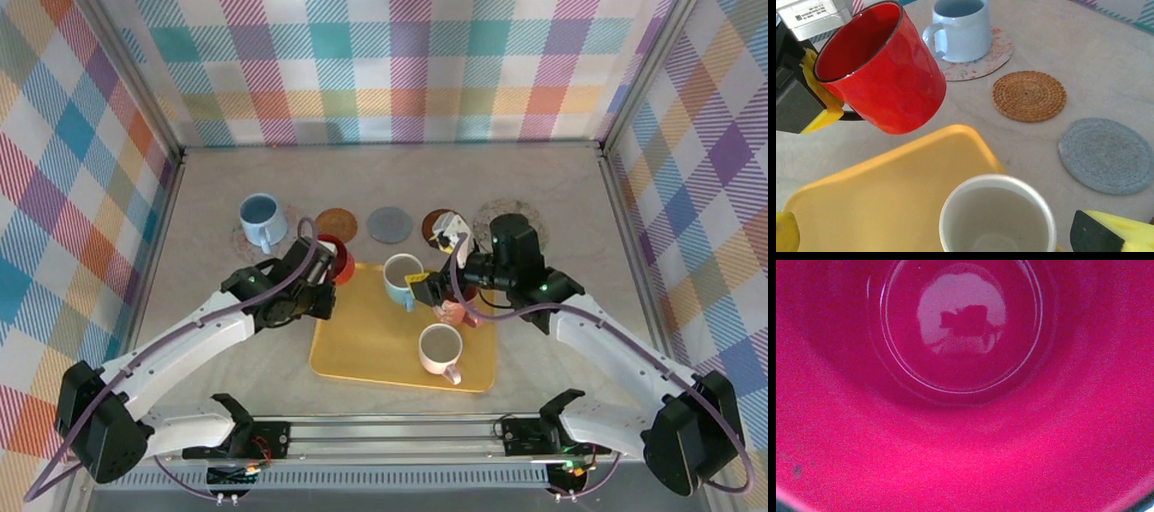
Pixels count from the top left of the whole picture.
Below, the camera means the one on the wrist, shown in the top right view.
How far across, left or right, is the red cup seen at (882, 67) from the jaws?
Left: 3.6 centimetres.

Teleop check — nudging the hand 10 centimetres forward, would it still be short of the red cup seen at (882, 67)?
Yes.

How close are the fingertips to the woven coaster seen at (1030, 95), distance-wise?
Roughly 36.2 centimetres.

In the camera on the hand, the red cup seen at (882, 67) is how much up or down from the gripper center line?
Up: 2.0 centimetres.

